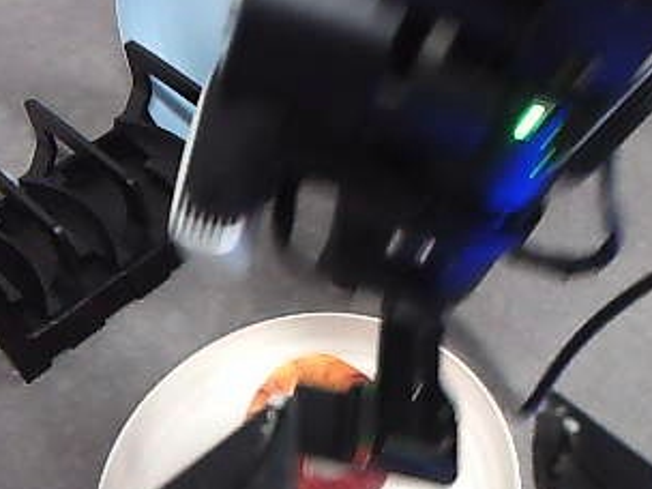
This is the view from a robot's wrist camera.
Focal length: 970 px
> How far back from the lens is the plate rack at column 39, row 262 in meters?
0.578 meters
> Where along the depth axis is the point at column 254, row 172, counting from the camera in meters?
0.290 meters
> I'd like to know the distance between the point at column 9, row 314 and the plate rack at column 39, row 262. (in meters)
0.054 meters
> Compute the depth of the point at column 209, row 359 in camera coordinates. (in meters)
0.535 meters
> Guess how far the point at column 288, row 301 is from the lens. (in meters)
0.576 meters
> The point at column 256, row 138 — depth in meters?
0.280 meters
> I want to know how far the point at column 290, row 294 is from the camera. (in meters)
0.579 meters
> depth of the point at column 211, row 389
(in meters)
0.530 meters
